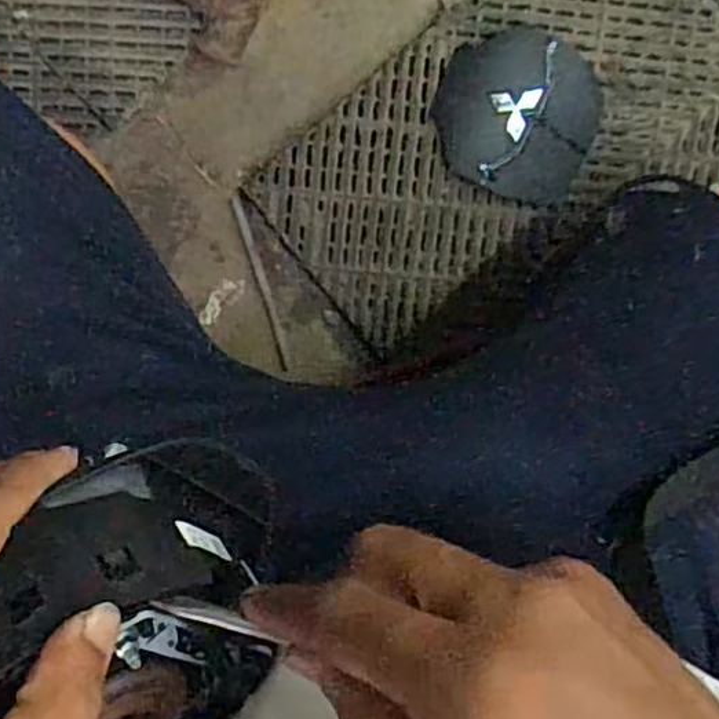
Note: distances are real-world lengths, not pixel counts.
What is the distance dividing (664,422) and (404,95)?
0.36m

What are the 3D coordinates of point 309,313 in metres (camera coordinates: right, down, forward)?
(-0.044, -0.040, 0.720)

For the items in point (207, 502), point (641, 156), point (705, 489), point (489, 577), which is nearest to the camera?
point (489, 577)

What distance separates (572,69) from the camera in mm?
704

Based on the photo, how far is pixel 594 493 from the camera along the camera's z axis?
0.48 metres

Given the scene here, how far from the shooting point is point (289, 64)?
69.8 cm

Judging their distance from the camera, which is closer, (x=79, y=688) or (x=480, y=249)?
(x=79, y=688)

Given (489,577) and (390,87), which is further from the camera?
(390,87)

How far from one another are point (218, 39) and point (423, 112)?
0.585 ft

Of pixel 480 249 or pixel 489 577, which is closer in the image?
pixel 489 577

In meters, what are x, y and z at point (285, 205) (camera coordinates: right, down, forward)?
(-0.063, -0.129, 0.698)

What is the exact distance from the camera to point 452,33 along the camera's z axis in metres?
0.70

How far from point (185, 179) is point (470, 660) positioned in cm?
58.3

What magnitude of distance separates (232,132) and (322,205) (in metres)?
0.10

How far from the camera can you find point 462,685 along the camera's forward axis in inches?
7.58

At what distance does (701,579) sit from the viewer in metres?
0.48

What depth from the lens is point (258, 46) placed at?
694 mm

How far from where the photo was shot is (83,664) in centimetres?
23.9

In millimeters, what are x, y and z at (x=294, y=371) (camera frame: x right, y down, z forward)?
(-59, 10, 731)

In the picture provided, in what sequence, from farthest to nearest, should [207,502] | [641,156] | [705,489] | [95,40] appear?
1. [641,156]
2. [95,40]
3. [705,489]
4. [207,502]

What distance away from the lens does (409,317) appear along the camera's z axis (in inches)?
28.65

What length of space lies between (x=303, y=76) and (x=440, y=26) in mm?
119

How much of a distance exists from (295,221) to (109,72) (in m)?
0.19
